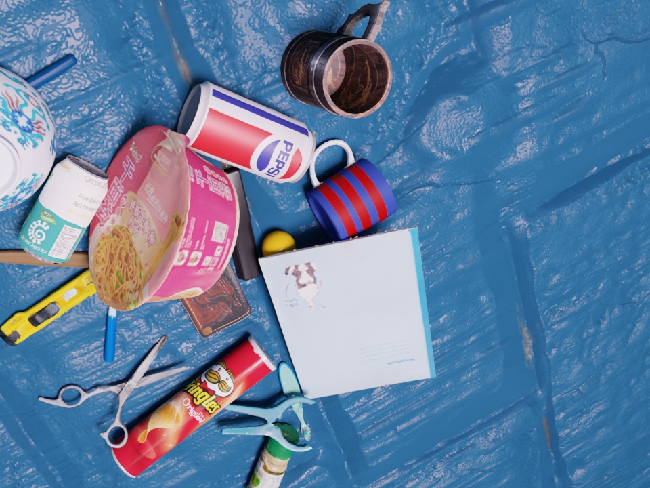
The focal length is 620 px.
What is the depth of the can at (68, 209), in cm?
62.0
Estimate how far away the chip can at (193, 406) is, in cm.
75.9
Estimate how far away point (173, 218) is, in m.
0.574
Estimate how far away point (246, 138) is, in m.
0.614
